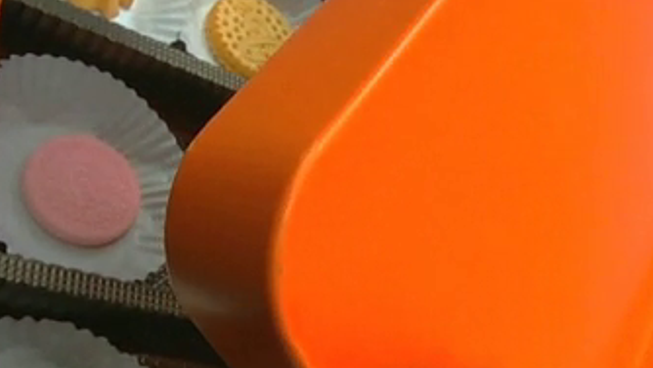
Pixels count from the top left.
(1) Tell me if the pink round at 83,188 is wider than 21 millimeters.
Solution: yep
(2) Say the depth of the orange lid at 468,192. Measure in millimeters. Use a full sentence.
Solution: The camera sees the orange lid at 468,192 at a depth of 143 millimeters.
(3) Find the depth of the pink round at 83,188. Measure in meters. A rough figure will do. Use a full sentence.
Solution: The pink round at 83,188 is at a depth of 0.29 meters.
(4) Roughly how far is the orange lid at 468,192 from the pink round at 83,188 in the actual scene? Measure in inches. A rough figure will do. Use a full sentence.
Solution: The pink round at 83,188 lies at a distance from the orange lid at 468,192 of about 8 inches.
